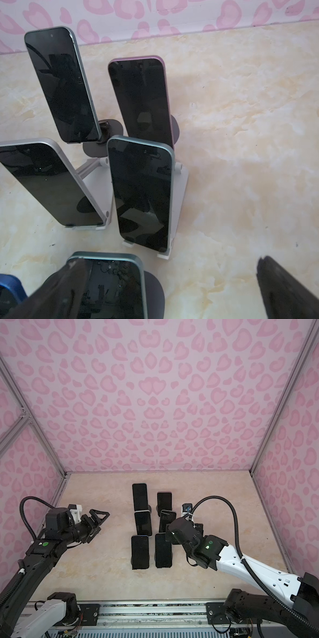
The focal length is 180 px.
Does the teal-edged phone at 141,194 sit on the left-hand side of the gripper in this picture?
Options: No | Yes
Yes
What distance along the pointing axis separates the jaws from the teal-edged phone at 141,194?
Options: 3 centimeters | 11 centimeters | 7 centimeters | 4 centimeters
11 centimeters
